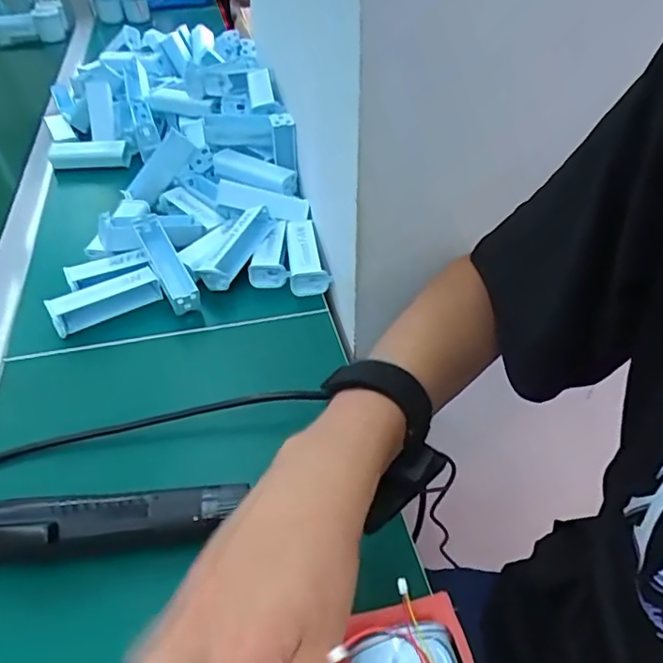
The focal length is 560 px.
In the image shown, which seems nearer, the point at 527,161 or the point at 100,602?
the point at 100,602

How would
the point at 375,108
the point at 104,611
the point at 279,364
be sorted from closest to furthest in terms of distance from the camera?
the point at 104,611 < the point at 375,108 < the point at 279,364

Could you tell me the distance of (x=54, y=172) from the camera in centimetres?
81.3

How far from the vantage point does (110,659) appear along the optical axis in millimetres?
321

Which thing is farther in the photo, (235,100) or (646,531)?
(235,100)

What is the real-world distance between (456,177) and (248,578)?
373 mm

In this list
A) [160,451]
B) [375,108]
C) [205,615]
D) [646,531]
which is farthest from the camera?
[160,451]

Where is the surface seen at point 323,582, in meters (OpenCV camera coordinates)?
(-0.003, 0.108, 0.242)

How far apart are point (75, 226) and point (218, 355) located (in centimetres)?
49.0

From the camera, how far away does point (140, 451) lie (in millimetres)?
442

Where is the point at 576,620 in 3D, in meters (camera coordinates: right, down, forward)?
(0.163, 0.193, 0.374)

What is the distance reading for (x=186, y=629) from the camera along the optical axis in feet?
0.763

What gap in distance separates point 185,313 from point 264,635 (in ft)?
1.217

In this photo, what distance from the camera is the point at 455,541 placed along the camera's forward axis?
29.73 inches

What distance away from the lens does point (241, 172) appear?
2.214 ft

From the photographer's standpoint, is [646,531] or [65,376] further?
[65,376]

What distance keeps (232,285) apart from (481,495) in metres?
0.439

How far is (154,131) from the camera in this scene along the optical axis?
75.9cm

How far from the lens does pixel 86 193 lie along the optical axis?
0.841 metres

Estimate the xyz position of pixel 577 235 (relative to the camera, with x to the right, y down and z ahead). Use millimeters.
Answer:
(128, -50, 291)

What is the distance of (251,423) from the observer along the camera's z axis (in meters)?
0.457

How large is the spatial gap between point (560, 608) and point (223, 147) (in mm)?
609

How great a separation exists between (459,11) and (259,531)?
1.216 feet
